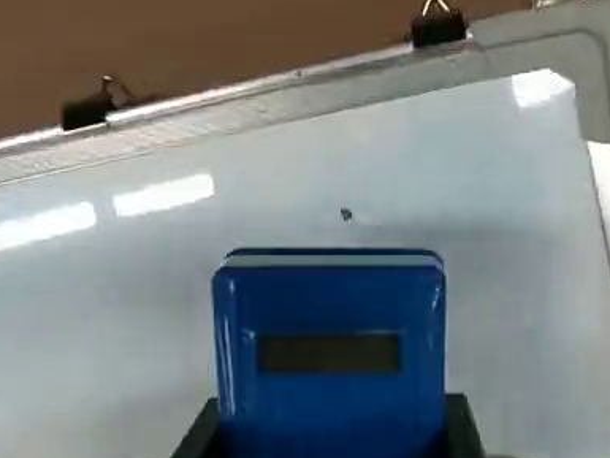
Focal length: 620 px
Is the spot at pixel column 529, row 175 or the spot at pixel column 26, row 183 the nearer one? The spot at pixel column 529, row 175.
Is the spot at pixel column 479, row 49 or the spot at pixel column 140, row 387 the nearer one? The spot at pixel column 479, row 49.
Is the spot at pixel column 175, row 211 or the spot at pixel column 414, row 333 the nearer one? The spot at pixel column 414, row 333.
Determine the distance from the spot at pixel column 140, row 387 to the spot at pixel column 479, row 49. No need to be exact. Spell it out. Sixteen centimetres.
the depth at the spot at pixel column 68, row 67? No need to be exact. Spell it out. Twenty-three centimetres.
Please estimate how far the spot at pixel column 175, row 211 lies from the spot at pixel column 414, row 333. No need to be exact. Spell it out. Eleven centimetres.
